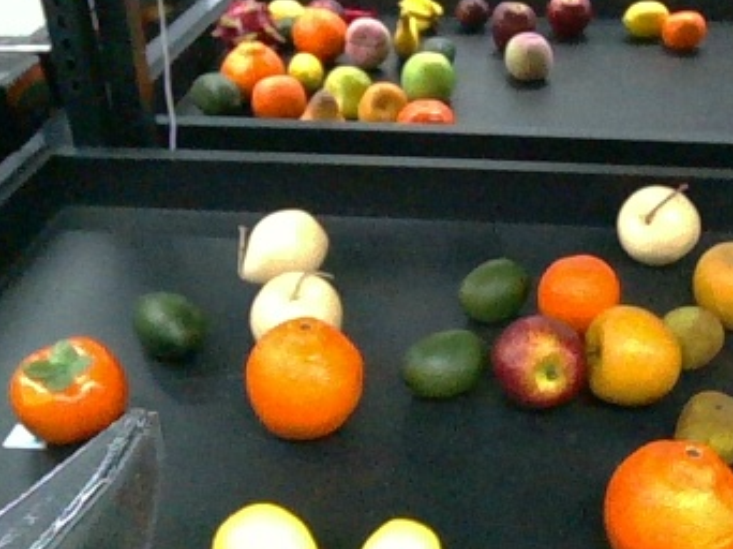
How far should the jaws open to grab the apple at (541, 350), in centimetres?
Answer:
8.0 centimetres
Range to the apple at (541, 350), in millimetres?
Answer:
720 millimetres
